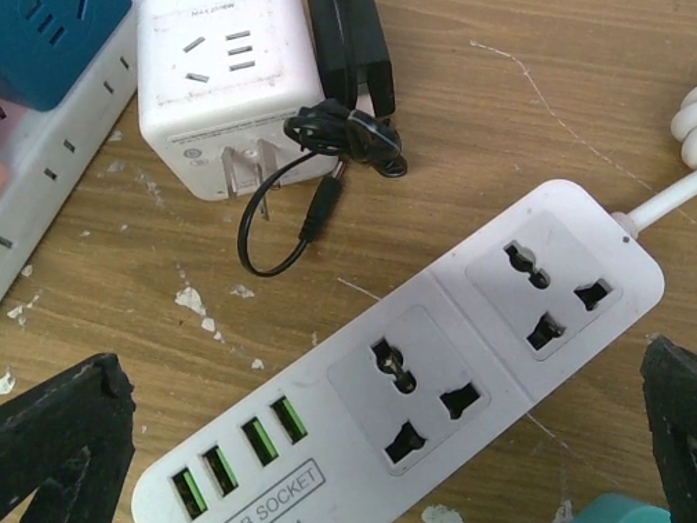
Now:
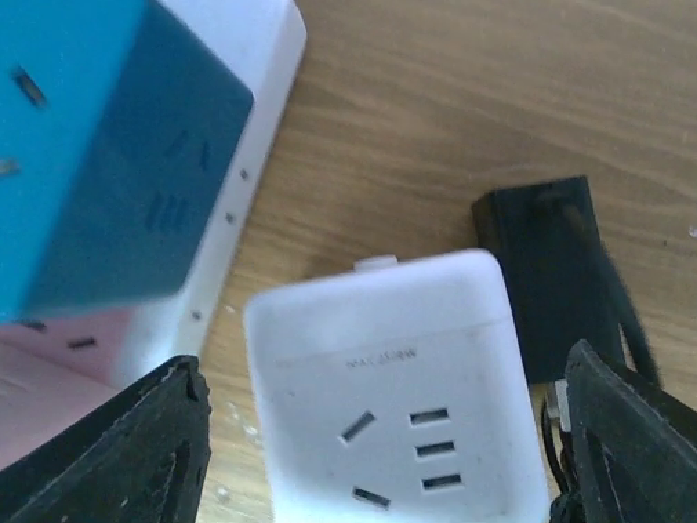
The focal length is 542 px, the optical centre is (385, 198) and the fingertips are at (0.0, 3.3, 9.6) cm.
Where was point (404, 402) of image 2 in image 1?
[224, 30]
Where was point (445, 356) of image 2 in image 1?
[250, 6]
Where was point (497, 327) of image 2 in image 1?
out of view
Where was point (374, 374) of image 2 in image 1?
[207, 17]
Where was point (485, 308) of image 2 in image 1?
out of view
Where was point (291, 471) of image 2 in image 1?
[151, 69]
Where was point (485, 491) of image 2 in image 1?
[268, 67]
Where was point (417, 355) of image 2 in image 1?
[234, 6]
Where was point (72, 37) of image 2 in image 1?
out of view
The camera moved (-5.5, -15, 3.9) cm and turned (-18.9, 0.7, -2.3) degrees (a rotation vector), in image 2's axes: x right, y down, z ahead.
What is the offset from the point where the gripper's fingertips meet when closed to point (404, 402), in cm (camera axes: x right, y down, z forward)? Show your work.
In image 1: (224, 30)
Lens distortion: small
With the camera's turn undone = (224, 30) rotated by (18.9, -0.7, 2.3) degrees = (198, -207)
Disparity in y = -207 - 402 = -609 px
Pixels from centre = -207 - 198 = -405 px
Depth = (focal length × move down - pixels from centre × move ahead) / disparity = (542 × (-15) - (-405) × 3.9) / (-609) = (-8130 - (-1579.5)) / (-609) = -6550.5 / (-609) = 10.8 cm
Right of the camera = (x - centre x) × depth / focal length = (404 - 385) × 10.8 / 542 = 0.4 cm
Down from the camera = (y - centre y) × depth / focal length = (402 - 198) × 10.8 / 542 = 4.1 cm
Offset = (right, down, depth) - fingertips = (0.4, 4.1, 10.8) - (0.0, 3.3, 9.6) = (0.4, 0.8, 1.2) cm
Between the fingers? maybe
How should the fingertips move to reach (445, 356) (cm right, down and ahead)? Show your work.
In image 1: (250, 6)
Lens distortion: small
With the camera's turn undone = (250, 6) rotated by (18.9, -0.7, 2.3) degrees = (228, -240)
Disparity in y = -240 - 356 = -596 px
Pixels from centre = -240 - 198 = -438 px
Depth = (focal length × move down - pixels from centre × move ahead) / disparity = (542 × (-15) - (-438) × 3.9) / (-596) = (-8130 - (-1708.2)) / (-596) = -6421.8 / (-596) = 10.8 cm
Right of the camera = (x - centre x) × depth / focal length = (445 - 385) × 10.8 / 542 = 1.2 cm
Down from the camera = (y - centre y) × depth / focal length = (356 - 198) × 10.8 / 542 = 3.1 cm
Offset = (right, down, depth) - fingertips = (1.2, 3.1, 10.8) - (0.0, 3.3, 9.6) = (1.2, -0.2, 1.2) cm
Between the fingers? maybe
